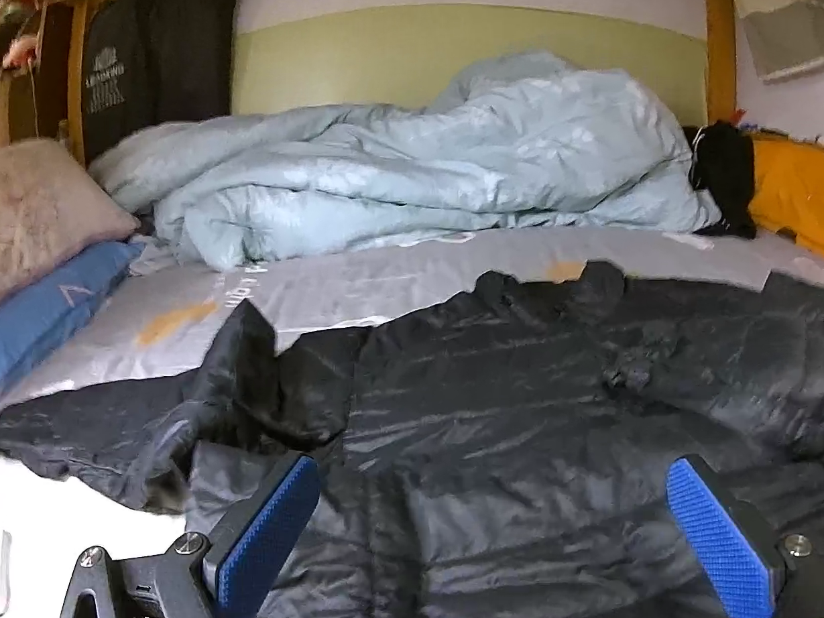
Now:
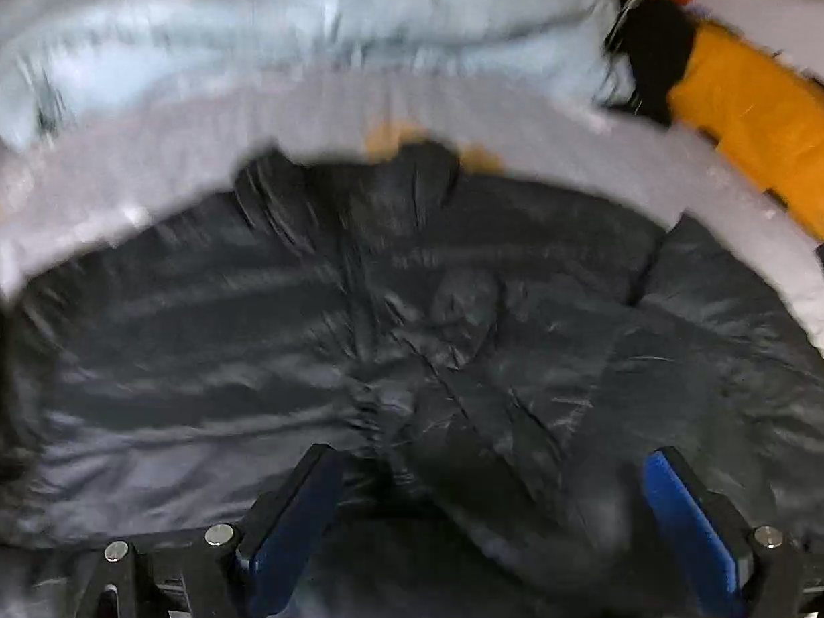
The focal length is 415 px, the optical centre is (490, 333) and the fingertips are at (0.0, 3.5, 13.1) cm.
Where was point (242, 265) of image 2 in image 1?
[501, 333]
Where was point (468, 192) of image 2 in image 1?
[635, 292]
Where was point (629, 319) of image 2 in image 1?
[755, 317]
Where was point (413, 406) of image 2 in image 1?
[649, 373]
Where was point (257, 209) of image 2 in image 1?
[500, 304]
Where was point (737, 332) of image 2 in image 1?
[821, 320]
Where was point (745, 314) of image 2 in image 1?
[823, 306]
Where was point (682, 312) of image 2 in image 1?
[786, 317]
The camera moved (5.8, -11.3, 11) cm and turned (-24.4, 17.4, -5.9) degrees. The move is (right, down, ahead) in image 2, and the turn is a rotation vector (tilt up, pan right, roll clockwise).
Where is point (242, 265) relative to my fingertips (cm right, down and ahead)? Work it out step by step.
In image 1: (501, 333)
Lens distortion: too large to triangulate
Depth ≈ 21.1 cm
Right of the camera ≈ -14.7 cm
Down from the camera ≈ -4.1 cm
From the fingertips = (right, down, depth) - fingertips = (-14.7, -4.1, 21.1) - (0.0, 3.5, 13.1) = (-14.7, -7.6, 8.0) cm
Between the fingers? no
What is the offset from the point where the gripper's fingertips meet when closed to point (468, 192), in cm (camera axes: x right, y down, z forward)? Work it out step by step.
In image 1: (635, 292)
Lens distortion: small
Without the rotation = (635, 292) rotated by (24.4, -17.4, 5.9) degrees = (525, 112)
Disparity in y = 112 - 192 = -80 px
Pixels from centre = 112 - 333 = -221 px
Depth = (focal length * move down - pixels from centre * move ahead) / disparity = (415 * (-11.3) - (-221) * 11) / (-80) = (-4689.5 - (-2431)) / (-80) = -2258.5 / (-80) = 28.2 cm
Right of the camera ≈ -1.5 cm
Down from the camera ≈ -10.0 cm
From the fingertips = (right, down, depth) - fingertips = (-1.5, -10.0, 28.2) - (0.0, 3.5, 13.1) = (-1.5, -13.5, 15.1) cm
Between the fingers? no
